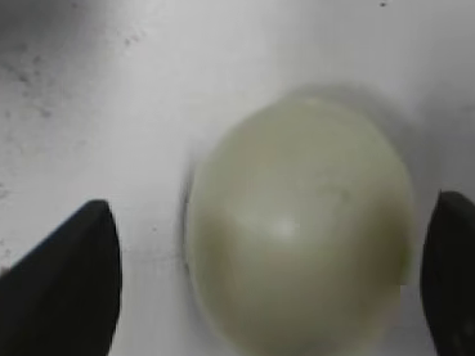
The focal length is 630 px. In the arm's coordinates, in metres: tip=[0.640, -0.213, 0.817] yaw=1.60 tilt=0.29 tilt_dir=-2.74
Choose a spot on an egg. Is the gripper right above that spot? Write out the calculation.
Egg: pixel (299, 231)
Spot straight below the gripper: (273, 250)
Offset right in the image ≈ 0.005 m
Offset up in the image ≈ 0.005 m
Image right, in the arm's axes = (cos(yaw), sin(yaw)) = (cos(1.60), sin(1.60)) = (-0.029, 1.000)
Image up, in the arm's axes = (-sin(yaw), cos(yaw)) = (-1.000, -0.029)
Move = offset right × image right + offset up × image up = 0.005 × (-0.029, 1.000) + 0.005 × (-1.000, -0.029) = (-0.005, 0.005) m
Target = tip + move = (0.640, -0.213) + (-0.005, 0.005) = (0.635, -0.208) m
Length of the move = √((-0.005)² + 0.005²) = 0.007 m
Lined up (within 0.02 m)? 0.007 < 0.02, so yes
